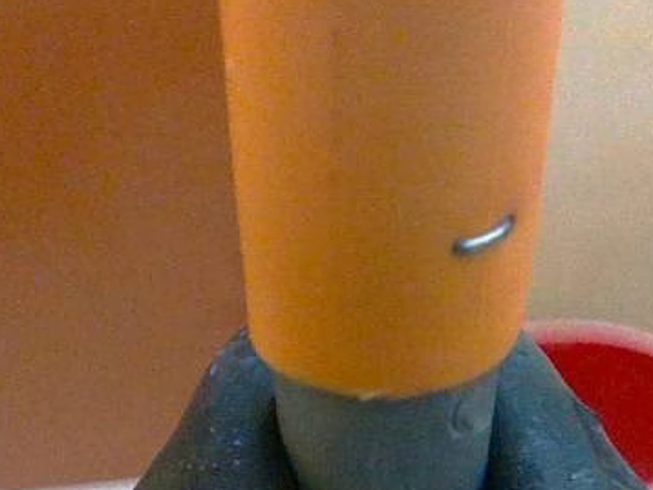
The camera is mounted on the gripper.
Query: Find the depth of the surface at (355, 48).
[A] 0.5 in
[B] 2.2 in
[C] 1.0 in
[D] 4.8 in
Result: B
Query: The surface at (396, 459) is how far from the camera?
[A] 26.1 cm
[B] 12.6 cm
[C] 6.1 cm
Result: C
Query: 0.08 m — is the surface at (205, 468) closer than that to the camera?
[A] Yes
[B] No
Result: A
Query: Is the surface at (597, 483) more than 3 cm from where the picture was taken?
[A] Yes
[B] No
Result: A
